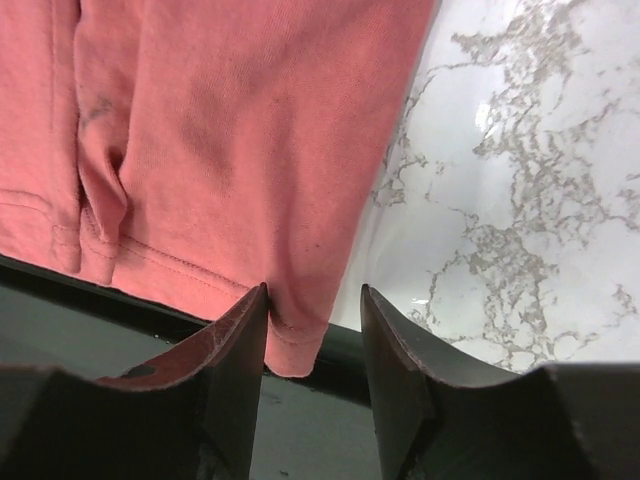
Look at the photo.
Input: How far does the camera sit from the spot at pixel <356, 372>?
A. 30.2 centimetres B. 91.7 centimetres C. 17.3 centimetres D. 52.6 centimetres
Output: C
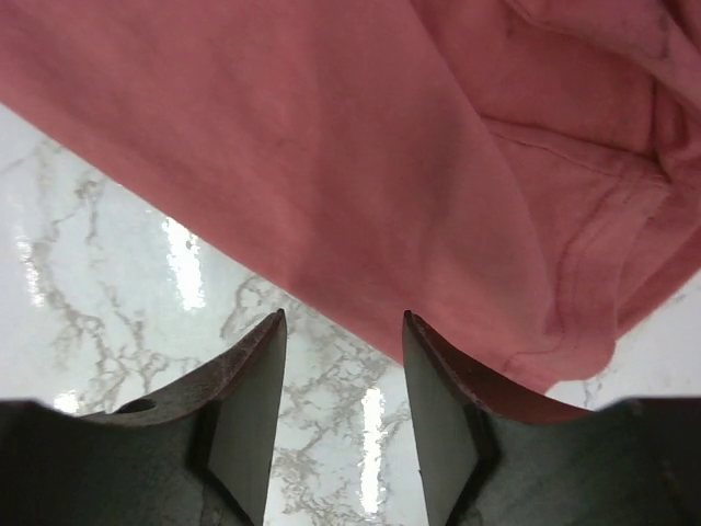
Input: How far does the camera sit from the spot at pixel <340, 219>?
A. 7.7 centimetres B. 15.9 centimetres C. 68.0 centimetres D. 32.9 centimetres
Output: B
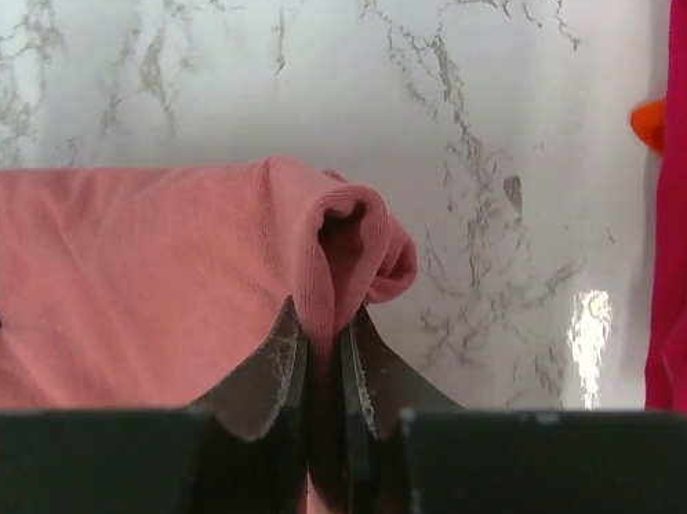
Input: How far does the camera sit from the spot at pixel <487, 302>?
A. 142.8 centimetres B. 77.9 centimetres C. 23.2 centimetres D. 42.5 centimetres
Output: C
